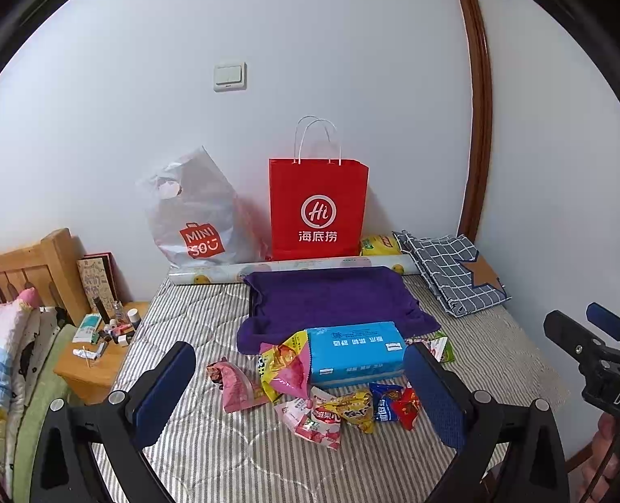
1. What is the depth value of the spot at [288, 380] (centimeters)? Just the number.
29.6
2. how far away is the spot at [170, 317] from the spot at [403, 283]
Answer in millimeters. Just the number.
536
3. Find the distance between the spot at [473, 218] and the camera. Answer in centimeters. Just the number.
76.0
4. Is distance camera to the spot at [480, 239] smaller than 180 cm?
yep
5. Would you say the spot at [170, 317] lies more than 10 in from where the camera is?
yep
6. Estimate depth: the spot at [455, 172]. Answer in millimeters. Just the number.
729
